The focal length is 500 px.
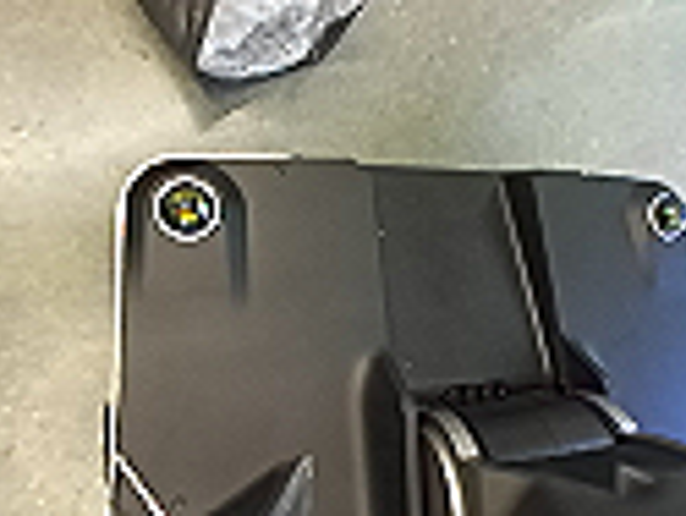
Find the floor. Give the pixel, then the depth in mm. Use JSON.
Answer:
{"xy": [13, 397], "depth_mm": 662}

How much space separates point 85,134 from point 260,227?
40.2 cm

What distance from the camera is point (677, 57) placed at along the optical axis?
104.0 cm

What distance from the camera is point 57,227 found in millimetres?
695

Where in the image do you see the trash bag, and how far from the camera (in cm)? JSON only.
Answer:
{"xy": [260, 41], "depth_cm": 73.4}

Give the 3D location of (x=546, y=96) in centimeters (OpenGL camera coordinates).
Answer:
(39.2, 31.3, -93.5)

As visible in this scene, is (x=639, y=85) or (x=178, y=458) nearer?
(x=178, y=458)

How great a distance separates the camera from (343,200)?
0.485 m

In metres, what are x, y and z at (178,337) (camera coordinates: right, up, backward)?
(-0.136, -0.066, -0.426)

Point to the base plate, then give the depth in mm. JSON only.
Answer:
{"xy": [277, 304], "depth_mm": 446}

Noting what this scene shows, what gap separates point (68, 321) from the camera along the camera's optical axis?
686mm

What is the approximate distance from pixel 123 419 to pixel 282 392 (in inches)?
4.91

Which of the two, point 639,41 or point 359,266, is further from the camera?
point 639,41

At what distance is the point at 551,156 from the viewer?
922mm

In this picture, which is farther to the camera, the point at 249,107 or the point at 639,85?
the point at 639,85

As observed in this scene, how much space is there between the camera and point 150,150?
72.5cm

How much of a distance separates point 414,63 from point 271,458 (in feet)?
2.286

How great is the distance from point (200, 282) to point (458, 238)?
28.0 centimetres

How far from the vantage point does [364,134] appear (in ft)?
2.675

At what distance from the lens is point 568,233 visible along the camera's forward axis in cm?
54.8
